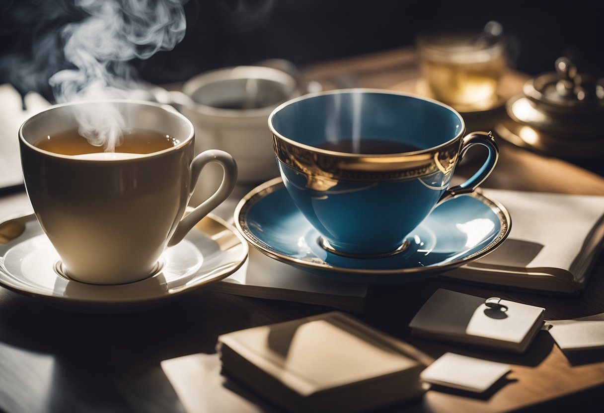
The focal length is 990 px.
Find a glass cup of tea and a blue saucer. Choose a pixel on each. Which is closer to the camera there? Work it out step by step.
Glass cup of tea: pixel (463, 66), depth: about 79.4 cm
Blue saucer: pixel (418, 260), depth: about 56.7 cm
Depths: 56.7 < 79.4
Answer: blue saucer
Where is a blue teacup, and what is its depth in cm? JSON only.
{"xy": [370, 164], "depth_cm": 53.4}
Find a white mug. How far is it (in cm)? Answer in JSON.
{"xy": [116, 194], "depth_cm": 52.2}
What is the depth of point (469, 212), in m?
0.611
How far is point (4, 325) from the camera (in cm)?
53.1
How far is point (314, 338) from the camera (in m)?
0.492
